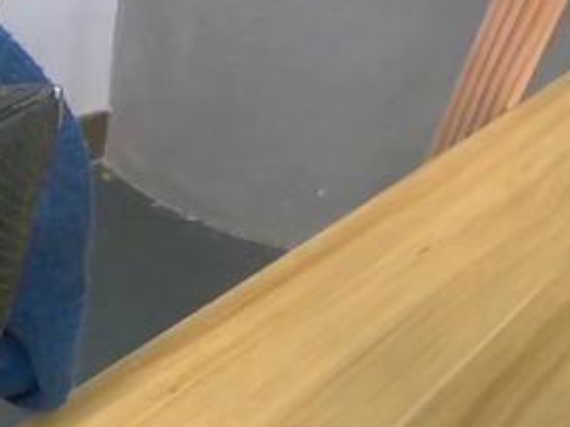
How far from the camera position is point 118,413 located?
1.215ft

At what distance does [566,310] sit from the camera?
433mm

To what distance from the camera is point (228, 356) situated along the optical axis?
399mm

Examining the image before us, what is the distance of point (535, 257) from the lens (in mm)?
459

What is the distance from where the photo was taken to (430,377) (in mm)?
398

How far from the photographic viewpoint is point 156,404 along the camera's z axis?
0.376 meters

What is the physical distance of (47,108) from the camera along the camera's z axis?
0.317ft

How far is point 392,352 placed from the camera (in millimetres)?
407
